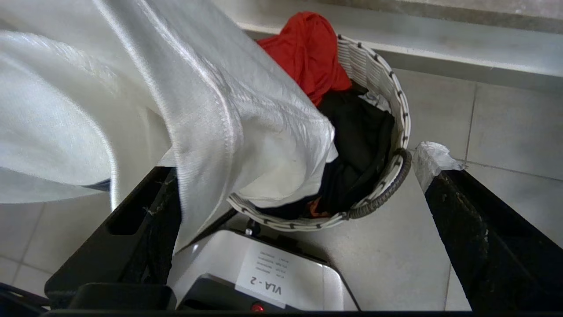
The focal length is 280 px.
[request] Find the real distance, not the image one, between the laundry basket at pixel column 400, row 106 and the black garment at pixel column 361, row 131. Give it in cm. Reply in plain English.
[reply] The laundry basket at pixel column 400, row 106 and the black garment at pixel column 361, row 131 are 7.8 centimeters apart.
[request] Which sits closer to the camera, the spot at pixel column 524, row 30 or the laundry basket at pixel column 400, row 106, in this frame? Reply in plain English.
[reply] Of the spot at pixel column 524, row 30 and the laundry basket at pixel column 400, row 106, nearest the camera position is the laundry basket at pixel column 400, row 106.
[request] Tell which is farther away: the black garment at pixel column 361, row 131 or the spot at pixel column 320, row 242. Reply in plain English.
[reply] Given the black garment at pixel column 361, row 131 and the spot at pixel column 320, row 242, the farther one from the lens is the spot at pixel column 320, row 242.
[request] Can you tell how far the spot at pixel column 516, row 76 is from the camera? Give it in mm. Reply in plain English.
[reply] In this image, the depth of the spot at pixel column 516, row 76 is roughly 740 millimeters.
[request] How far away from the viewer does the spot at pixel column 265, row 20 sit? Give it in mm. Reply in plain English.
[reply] The distance from the camera to the spot at pixel column 265, row 20 is 800 millimeters.
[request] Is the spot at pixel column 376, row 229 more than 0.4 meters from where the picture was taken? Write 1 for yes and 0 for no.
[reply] 1
